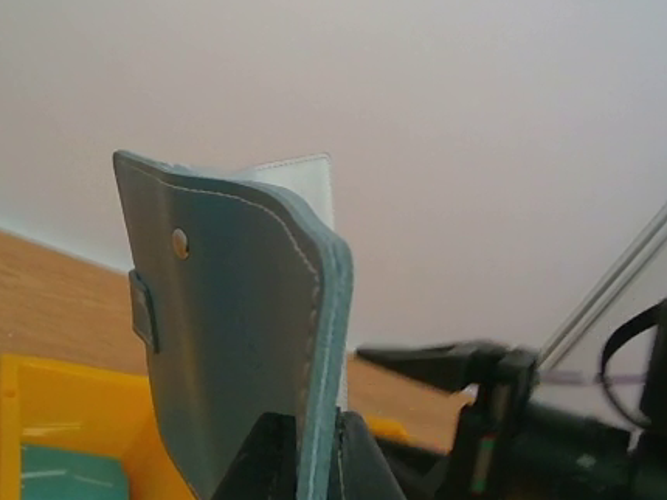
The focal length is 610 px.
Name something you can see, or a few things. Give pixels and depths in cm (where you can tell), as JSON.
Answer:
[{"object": "pale strip", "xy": [298, 179]}, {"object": "wallet", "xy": [233, 314], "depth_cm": 12.0}]

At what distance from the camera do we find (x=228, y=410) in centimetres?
13.2

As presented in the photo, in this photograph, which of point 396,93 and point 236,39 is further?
point 396,93

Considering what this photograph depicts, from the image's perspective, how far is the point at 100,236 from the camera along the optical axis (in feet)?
2.15

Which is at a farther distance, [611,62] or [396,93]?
[611,62]

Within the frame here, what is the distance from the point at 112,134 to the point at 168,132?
56mm

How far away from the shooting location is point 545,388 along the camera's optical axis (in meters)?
1.03

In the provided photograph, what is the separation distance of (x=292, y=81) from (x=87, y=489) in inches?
17.26

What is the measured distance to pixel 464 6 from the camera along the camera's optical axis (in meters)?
0.67

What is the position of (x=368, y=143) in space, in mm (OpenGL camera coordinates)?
(41, 125, -715)

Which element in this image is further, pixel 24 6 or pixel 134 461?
pixel 24 6

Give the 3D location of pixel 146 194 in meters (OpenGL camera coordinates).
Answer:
(-0.048, 0.014, -0.154)

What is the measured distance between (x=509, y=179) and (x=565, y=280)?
23.6 cm

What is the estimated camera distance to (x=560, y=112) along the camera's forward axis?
0.79 meters

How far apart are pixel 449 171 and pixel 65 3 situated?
1.564 ft

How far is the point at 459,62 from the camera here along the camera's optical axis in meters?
0.70

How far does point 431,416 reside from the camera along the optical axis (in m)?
0.82

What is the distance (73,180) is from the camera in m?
0.61
